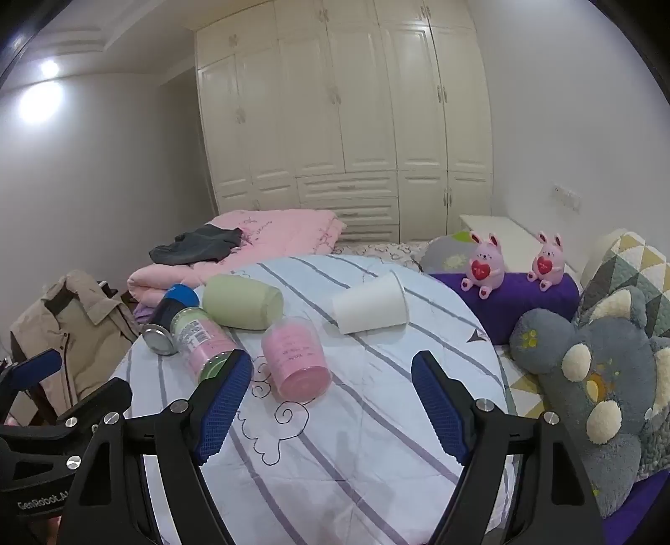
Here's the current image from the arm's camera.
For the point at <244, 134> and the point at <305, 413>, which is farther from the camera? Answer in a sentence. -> Comparing the point at <244, 134> with the point at <305, 413>, the object at greater depth is the point at <244, 134>.
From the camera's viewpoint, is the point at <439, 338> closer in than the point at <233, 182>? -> yes
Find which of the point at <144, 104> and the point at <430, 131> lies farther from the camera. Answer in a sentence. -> Of the point at <144, 104> and the point at <430, 131>, the camera is farther from the point at <144, 104>.
